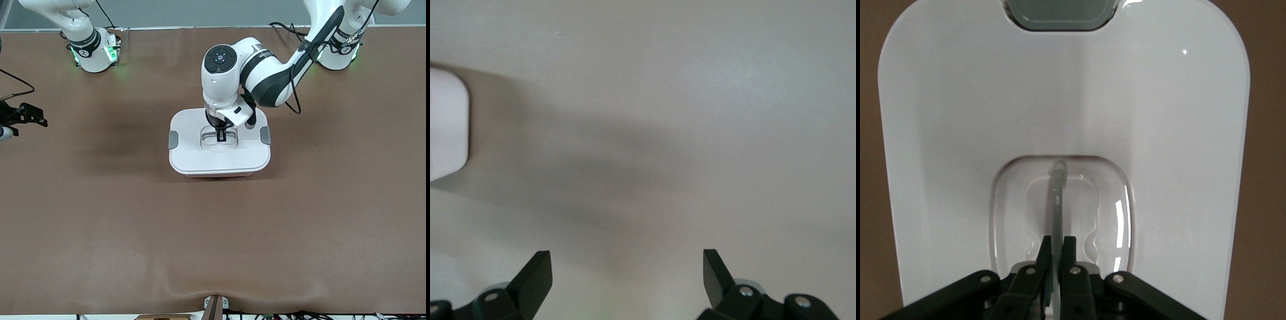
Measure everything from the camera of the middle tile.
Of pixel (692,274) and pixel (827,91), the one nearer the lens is pixel (827,91).
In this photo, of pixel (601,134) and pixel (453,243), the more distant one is pixel (453,243).
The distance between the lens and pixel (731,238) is eighteen inches.
